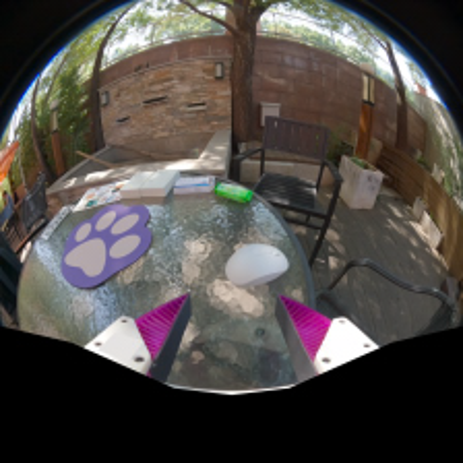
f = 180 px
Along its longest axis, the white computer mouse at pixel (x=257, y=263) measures four inches.
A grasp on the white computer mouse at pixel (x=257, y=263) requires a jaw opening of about two inches.
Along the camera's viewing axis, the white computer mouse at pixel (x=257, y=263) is ten inches out.
